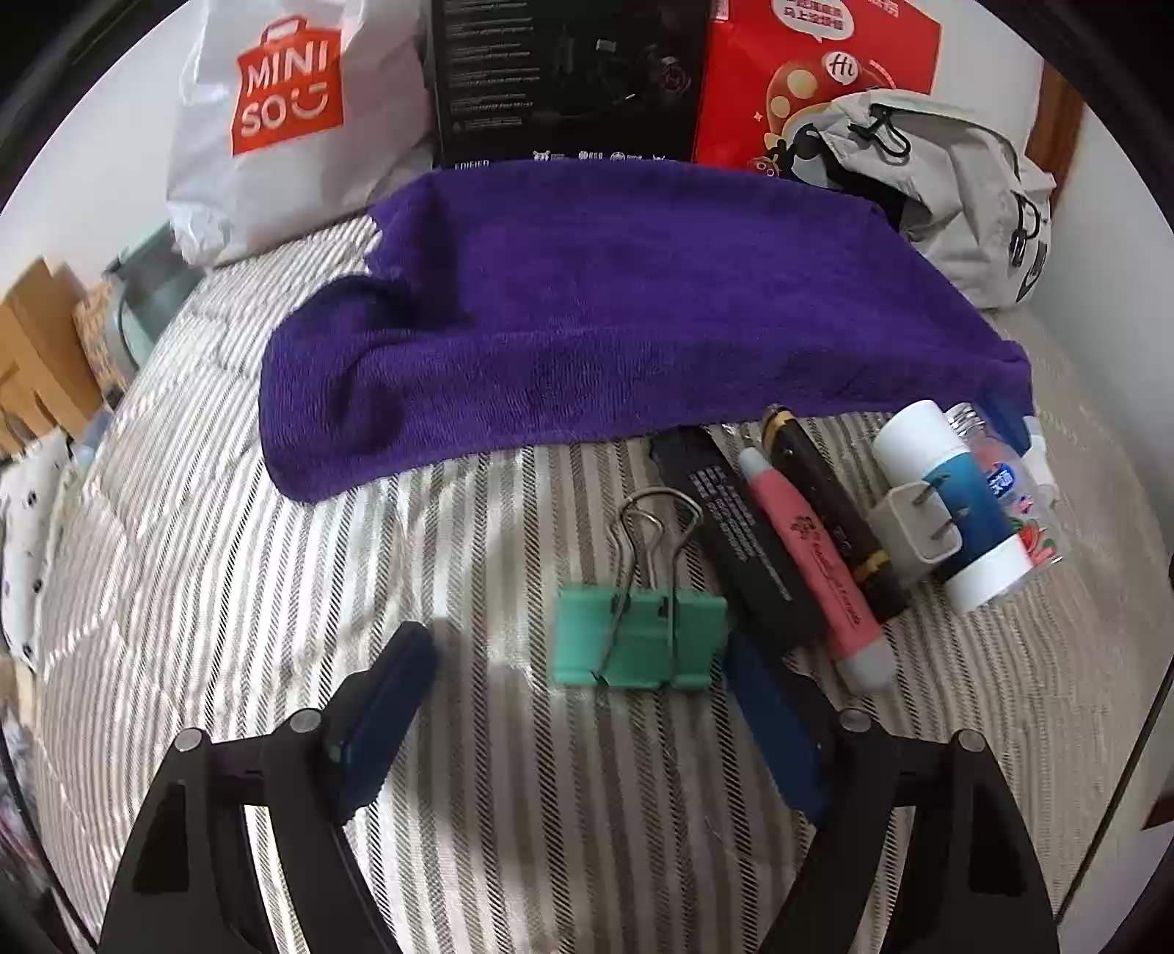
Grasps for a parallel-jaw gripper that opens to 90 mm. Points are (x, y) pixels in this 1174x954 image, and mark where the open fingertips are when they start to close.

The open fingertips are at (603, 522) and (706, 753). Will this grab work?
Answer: No

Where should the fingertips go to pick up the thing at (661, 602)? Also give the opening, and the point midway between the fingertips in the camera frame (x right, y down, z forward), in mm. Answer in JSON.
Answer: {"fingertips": [[508, 617], [782, 669]], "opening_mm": 76, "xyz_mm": [18, 36, 113]}

